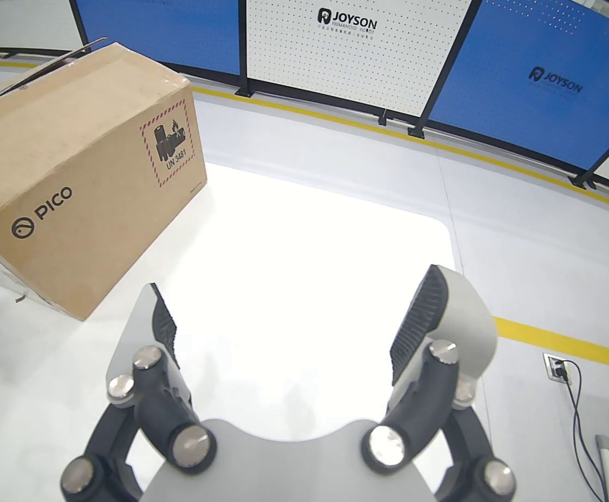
**Question:** Estimate depth: the point at [557, 290].
**Answer:** approximately 135.2 centimetres

**Question:** How far away does the point at [15, 263] sit from the point where this was shot?
**Answer:** approximately 20.5 centimetres

**Question:** Tell me the distance from the viewpoint to the point at [211, 132].
**Answer:** approximately 176.1 centimetres

**Question:** Is the point at [306, 194] at a shallower depth than the point at [36, 497]? Yes or no?
**Answer:** no

**Question:** As seen in the photo, which lies farther from the camera: the point at [225, 75] or the point at [396, 258]?
**Answer:** the point at [225, 75]

**Question:** Measure the straight-line distance from the point at [15, 263] to the point at [36, 497].
**Answer:** approximately 20.8 centimetres

